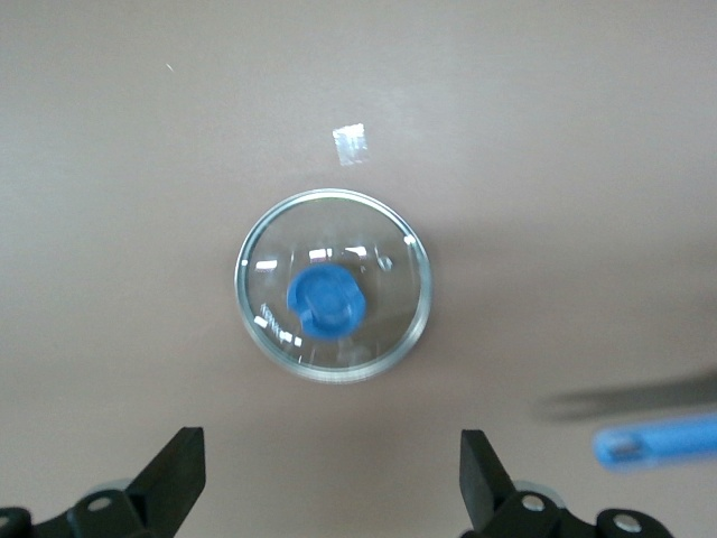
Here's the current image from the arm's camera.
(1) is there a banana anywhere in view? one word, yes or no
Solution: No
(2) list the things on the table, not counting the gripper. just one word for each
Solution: lid, handle, sticker
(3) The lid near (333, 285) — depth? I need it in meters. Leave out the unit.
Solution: 0.331
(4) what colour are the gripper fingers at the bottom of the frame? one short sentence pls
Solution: The gripper fingers are black.
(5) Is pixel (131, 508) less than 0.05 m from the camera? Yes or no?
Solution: No.
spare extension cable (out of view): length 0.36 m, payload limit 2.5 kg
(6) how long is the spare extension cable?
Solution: 0.36 m
